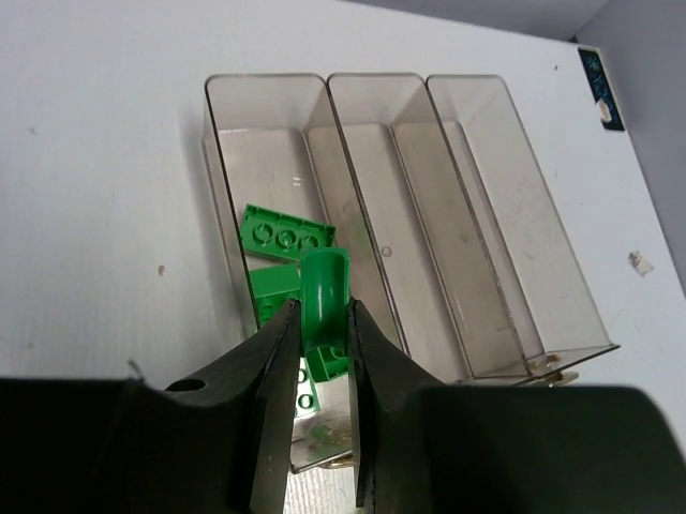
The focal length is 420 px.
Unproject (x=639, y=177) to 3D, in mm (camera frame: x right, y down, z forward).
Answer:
(325, -95, 456)

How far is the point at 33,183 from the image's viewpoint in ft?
0.839

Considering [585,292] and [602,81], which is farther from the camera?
[602,81]

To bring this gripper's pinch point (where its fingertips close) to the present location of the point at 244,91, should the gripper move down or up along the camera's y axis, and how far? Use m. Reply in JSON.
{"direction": "up", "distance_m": 0.126}

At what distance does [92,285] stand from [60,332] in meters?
0.031

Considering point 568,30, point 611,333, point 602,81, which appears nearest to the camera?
point 611,333

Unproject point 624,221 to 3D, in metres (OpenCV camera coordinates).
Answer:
(0.289, -0.043, 0.428)

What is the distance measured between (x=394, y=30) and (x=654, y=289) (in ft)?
1.181

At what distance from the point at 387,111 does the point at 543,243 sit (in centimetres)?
16.3

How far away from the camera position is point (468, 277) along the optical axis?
11.90 inches

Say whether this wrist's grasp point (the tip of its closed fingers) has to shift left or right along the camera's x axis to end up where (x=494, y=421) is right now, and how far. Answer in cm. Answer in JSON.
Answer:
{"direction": "right", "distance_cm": 1.8}

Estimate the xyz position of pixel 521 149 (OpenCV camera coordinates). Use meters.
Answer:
(0.141, -0.090, 0.331)

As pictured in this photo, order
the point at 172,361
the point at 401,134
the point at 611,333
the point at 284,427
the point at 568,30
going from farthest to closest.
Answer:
the point at 568,30
the point at 611,333
the point at 401,134
the point at 172,361
the point at 284,427

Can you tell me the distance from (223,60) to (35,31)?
123 millimetres

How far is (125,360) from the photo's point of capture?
0.246 metres

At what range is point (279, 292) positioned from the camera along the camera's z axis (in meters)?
0.249

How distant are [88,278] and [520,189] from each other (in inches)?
12.53

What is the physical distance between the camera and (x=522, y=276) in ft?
1.162

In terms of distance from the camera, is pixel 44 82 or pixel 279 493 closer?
pixel 279 493

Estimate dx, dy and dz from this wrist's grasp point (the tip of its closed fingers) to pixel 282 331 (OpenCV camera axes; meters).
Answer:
(-0.010, 0.002, -0.036)

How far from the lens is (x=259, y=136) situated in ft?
1.036

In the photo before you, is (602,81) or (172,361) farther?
(602,81)

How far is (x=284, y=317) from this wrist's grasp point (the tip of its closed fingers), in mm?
27

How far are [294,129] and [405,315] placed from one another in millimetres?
167

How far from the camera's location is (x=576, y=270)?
306 millimetres

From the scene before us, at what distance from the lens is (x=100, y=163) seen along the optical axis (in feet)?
0.893

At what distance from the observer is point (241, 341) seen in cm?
27.0
